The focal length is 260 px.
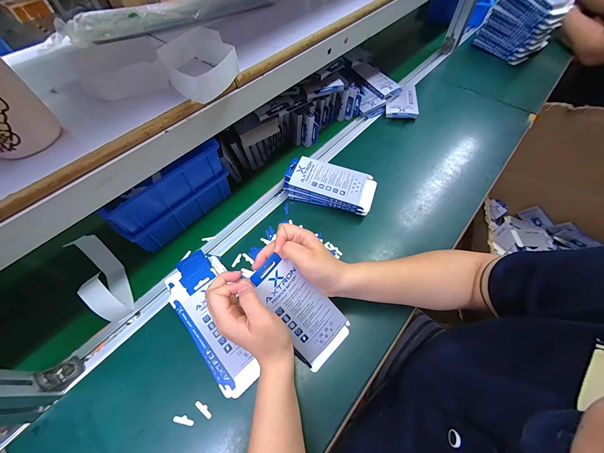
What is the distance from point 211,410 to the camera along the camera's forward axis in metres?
0.329

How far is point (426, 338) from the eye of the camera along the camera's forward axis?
0.483 meters

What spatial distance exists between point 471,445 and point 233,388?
0.264 metres

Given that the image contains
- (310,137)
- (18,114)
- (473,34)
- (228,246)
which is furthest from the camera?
(473,34)

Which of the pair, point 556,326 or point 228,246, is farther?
point 228,246

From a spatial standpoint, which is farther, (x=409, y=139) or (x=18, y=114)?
(x=409, y=139)

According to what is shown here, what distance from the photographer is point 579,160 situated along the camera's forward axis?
84.9cm

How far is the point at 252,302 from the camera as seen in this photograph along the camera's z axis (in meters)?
0.271

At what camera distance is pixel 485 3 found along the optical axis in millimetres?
852

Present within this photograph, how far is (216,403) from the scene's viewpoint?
1.087 ft

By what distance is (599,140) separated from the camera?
0.777 m

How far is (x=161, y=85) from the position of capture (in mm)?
303

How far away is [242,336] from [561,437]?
24.8 cm

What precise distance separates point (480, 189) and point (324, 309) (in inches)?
16.57

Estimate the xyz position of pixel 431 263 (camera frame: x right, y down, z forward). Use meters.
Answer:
(0.183, 0.053, 0.361)

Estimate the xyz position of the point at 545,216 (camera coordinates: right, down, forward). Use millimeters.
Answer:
(956, -38, 1002)

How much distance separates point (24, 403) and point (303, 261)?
362mm

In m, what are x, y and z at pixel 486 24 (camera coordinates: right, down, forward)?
(0.560, -0.613, 0.775)

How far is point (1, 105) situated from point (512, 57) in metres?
1.101

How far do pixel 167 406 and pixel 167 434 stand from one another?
2.9 cm

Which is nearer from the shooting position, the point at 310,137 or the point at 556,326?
the point at 556,326

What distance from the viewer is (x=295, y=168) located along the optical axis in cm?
48.9

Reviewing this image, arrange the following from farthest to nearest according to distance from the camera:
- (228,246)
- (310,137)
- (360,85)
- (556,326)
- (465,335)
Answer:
(360,85)
(310,137)
(228,246)
(465,335)
(556,326)
